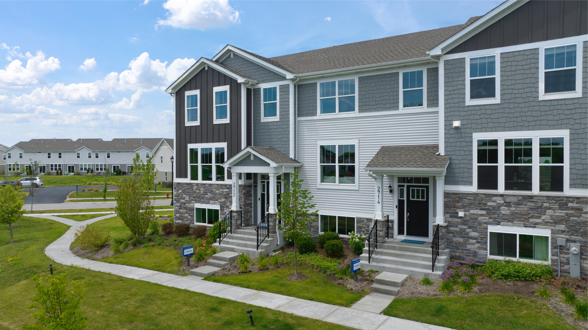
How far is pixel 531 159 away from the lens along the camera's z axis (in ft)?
35.3

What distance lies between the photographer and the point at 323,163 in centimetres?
1505

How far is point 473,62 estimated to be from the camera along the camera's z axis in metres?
11.6

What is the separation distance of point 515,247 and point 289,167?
27.8 feet

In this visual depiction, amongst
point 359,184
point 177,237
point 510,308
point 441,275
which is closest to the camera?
point 510,308

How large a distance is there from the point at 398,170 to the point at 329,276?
4.16 m

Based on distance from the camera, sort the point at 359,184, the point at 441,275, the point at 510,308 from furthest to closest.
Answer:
1. the point at 359,184
2. the point at 441,275
3. the point at 510,308

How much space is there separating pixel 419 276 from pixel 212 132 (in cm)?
1135

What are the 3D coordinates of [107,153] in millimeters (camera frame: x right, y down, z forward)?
(-38627, -2404, 72375)

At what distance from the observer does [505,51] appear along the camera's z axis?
1114cm

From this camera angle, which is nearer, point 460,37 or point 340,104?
point 460,37

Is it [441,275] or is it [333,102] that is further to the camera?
[333,102]

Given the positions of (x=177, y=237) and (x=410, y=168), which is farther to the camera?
(x=177, y=237)

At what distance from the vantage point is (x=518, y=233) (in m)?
10.8

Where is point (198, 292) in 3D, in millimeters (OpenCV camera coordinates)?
(-2815, 3768, 10336)

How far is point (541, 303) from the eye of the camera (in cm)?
844

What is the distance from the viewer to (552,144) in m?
10.5

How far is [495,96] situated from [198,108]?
12928mm

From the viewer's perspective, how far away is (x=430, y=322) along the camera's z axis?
311 inches

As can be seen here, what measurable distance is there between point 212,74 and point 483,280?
1405cm

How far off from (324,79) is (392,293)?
29.7ft

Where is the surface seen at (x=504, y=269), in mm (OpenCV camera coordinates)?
(6194, 3077, 10320)

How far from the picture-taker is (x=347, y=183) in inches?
569
